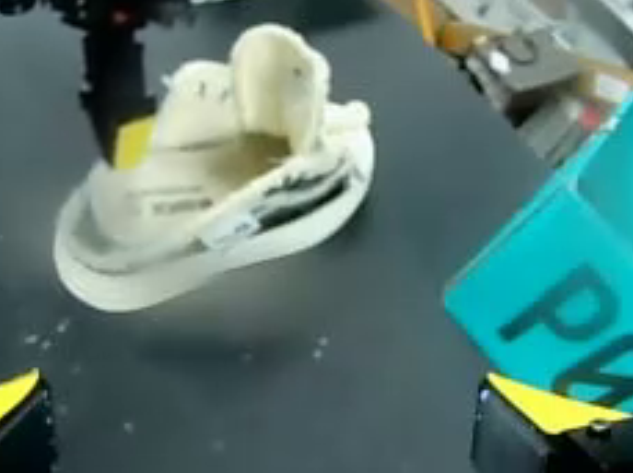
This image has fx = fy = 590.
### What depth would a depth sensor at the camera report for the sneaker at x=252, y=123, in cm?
approx. 40 cm

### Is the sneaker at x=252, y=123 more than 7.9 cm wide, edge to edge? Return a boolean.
true

